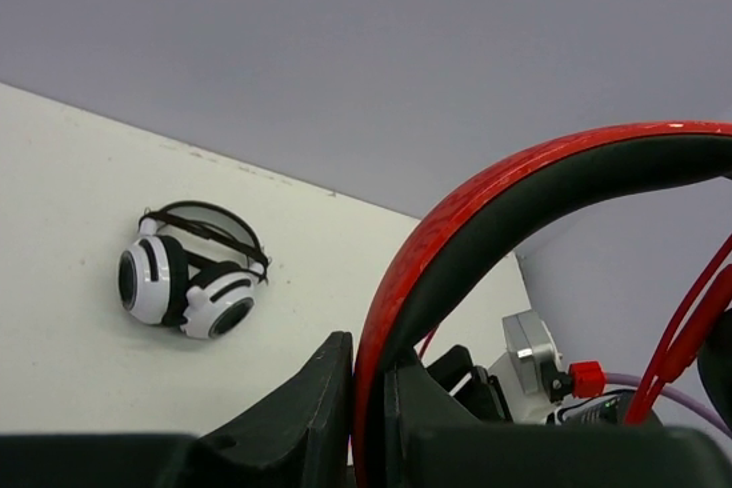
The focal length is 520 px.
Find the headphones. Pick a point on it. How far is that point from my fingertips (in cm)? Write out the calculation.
Where the fingertips would meet: pixel (368, 344), depth ≈ 14.9 cm
Headphones: pixel (206, 306), depth ≈ 56.2 cm
Ahead = object depth − fingertip depth = 56.2 − 14.9 = 41.3 cm
Right of the fingertips ≈ -19.2 cm
Down from the fingertips ≈ 0.5 cm
Total distance = √(ahead² + right² + down²) = √(41.3² + (-19.2)² + 0.5²) = 45.5 cm
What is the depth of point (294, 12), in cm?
62.8
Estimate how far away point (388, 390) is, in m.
0.101
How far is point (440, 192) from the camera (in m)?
0.938
